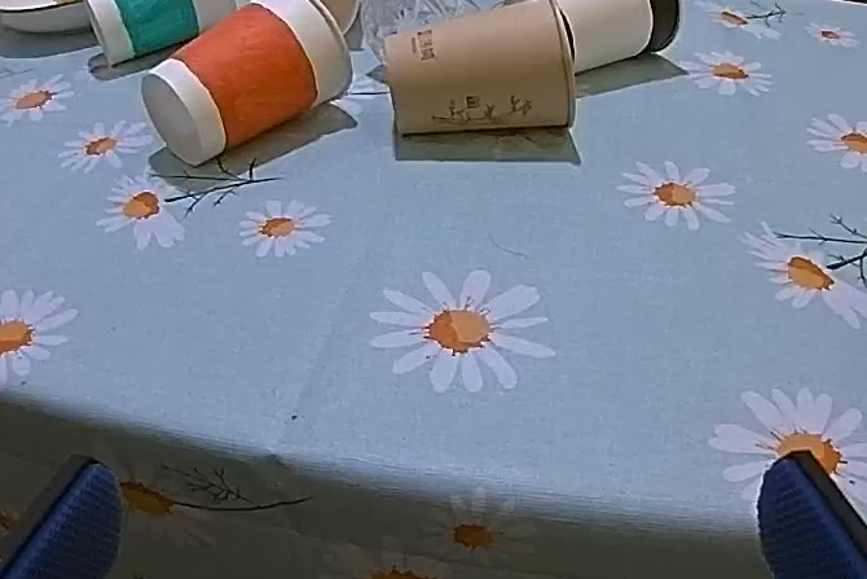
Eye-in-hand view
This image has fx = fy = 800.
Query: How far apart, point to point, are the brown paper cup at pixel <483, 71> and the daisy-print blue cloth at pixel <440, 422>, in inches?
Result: 7.1 inches
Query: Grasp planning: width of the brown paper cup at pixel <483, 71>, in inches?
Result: 2.3 inches
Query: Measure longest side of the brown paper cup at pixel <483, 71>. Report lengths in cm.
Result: 8.9 centimeters
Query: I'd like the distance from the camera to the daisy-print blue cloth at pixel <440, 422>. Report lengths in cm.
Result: 25.9 centimeters
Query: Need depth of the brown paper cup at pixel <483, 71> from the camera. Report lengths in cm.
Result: 37.1 centimeters
